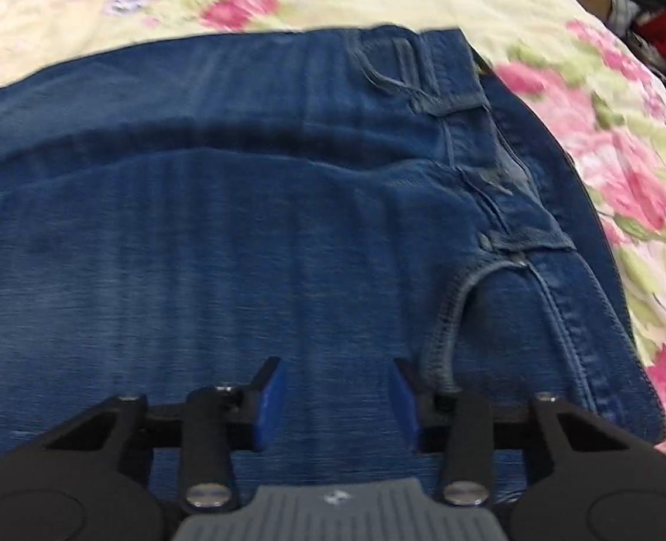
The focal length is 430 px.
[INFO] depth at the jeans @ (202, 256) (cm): 23
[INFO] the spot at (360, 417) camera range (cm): 20
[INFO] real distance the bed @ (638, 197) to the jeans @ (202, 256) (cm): 33
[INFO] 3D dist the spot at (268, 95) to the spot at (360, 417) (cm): 25
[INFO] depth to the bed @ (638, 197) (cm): 29
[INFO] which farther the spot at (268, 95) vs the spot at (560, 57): spot at (560, 57)
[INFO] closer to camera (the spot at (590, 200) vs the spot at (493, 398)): spot at (493, 398)
